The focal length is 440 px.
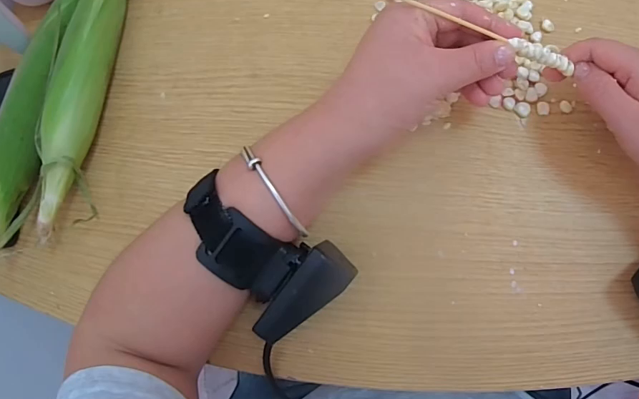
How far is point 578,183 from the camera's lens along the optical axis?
26.7 centimetres

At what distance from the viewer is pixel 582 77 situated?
224 millimetres

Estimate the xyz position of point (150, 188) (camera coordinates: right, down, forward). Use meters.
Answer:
(-0.130, -0.005, 0.321)

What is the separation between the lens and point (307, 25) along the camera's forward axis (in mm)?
315

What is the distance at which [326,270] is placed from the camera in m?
0.25

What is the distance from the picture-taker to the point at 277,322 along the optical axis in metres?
0.26

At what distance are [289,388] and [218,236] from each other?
0.809 feet

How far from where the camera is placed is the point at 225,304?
0.25 metres

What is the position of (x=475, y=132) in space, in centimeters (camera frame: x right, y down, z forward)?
(10.5, -4.6, 28.4)

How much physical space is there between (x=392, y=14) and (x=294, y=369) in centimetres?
23.3

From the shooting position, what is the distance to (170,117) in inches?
12.82

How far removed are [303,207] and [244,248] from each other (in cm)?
4.0

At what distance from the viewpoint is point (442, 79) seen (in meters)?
0.21

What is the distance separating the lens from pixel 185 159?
0.32 metres

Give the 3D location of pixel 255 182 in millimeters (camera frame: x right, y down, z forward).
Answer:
(-34, -9, 233)
